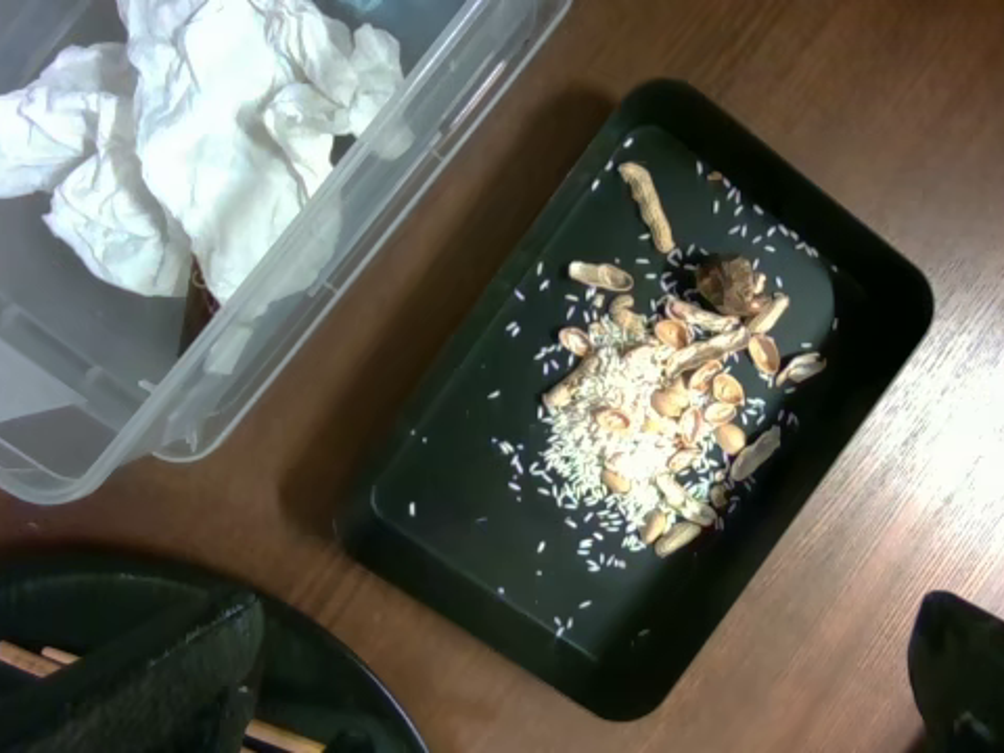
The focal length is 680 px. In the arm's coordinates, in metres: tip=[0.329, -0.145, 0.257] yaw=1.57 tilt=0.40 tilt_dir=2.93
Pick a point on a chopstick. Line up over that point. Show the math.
Chopstick: pixel (17, 655)
Going straight down, the gripper lands at: (538, 422)
Offset right in the picture ≈ -0.258 m
Offset up in the picture ≈ -0.116 m
Picture right, in the arm's axes = (cos(yaw), sin(yaw)) = (cos(1.57), sin(1.57)) = (0.001, 1.000)
Picture up, in the arm's axes = (-sin(yaw), cos(yaw)) = (-1.000, 0.001)
Move = offset right · picture right + offset up · picture up = -0.258 · (0.001, 1.000) + (-0.116) · (-1.000, 0.001) = (0.116, -0.258) m
Goal = tip + move = (0.329, -0.145) + (0.116, -0.258) = (0.445, -0.403) m
Distance to move = √(0.116² + (-0.258)²) = 0.283 m
Lined up to begin with (within 0.02 m)? 0.283 ≥ 0.02, so no
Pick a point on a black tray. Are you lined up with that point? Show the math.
Black tray: pixel (450, 551)
Going straight down, the gripper lands at: (538, 422)
Offset right in the picture ≈ -0.045 m
Offset up in the picture ≈ -0.068 m
Picture right, in the arm's axes = (cos(yaw), sin(yaw)) = (cos(1.57), sin(1.57)) = (0.001, 1.000)
Picture up, in the arm's axes = (-sin(yaw), cos(yaw)) = (-1.000, 0.001)
Move = offset right · picture right + offset up · picture up = -0.045 · (0.001, 1.000) + (-0.068) · (-1.000, 0.001) = (0.068, -0.045) m
Goal = tip + move = (0.329, -0.145) + (0.068, -0.045) = (0.397, -0.190) m
Distance to move = √(0.068² + (-0.045)²) = 0.082 m
Lined up (within 0.02 m)? 0.082 ≥ 0.02, so no
